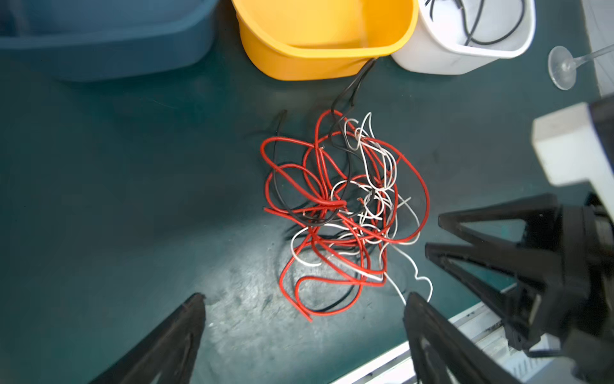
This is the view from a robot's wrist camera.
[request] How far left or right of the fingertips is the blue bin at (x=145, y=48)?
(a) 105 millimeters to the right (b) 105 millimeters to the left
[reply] (b)
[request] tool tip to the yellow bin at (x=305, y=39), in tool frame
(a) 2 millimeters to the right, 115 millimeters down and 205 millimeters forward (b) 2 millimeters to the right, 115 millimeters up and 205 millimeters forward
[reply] (b)
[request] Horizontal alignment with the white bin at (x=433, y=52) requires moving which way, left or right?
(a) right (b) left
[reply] (a)
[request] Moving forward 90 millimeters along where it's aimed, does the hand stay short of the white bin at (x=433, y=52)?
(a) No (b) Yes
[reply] (b)
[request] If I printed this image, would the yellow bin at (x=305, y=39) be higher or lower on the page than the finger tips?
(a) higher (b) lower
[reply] (a)
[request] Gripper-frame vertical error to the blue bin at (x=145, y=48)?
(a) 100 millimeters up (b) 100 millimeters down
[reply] (a)
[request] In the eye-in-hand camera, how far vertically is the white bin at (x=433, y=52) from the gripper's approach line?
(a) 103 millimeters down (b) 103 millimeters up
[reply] (b)
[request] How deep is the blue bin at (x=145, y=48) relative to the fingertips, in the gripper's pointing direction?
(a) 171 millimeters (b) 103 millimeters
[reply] (b)
